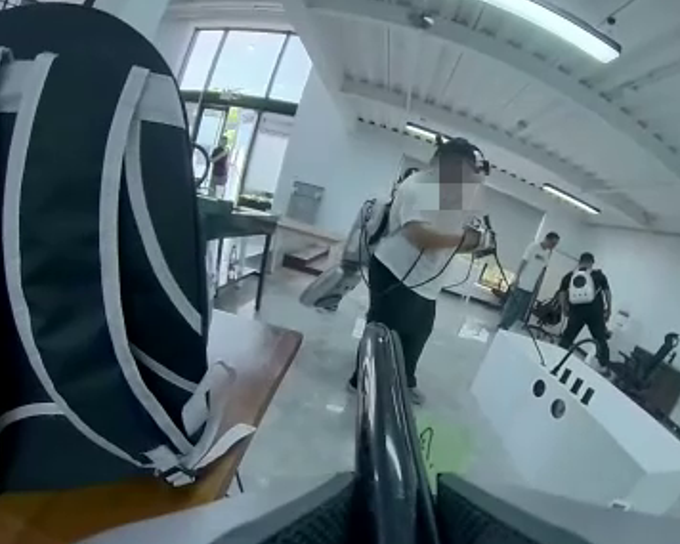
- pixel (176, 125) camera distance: 0.21 meters
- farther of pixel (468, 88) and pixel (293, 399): pixel (468, 88)
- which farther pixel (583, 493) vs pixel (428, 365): pixel (428, 365)
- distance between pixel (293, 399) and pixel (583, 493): 1.59 meters
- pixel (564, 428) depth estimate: 1.04 meters
